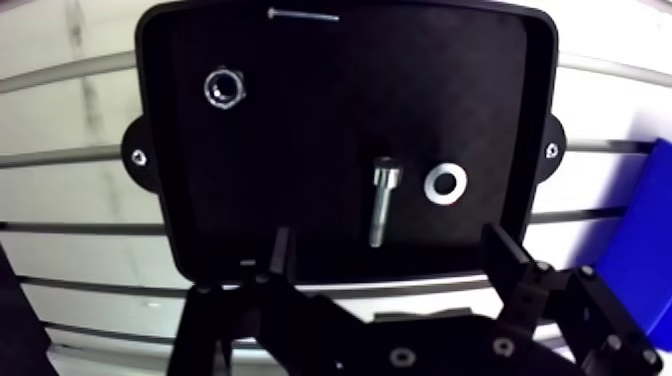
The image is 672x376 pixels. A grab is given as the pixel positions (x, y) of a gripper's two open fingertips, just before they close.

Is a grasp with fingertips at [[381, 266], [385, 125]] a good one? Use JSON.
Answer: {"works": false, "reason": "blocked"}

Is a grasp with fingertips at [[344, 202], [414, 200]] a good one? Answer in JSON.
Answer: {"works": true}

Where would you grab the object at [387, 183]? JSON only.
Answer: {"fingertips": [[350, 203], [405, 202]]}

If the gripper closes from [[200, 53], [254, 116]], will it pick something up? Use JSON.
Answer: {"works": true}

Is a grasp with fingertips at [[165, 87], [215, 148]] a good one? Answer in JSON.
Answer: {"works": false, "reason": "misses"}

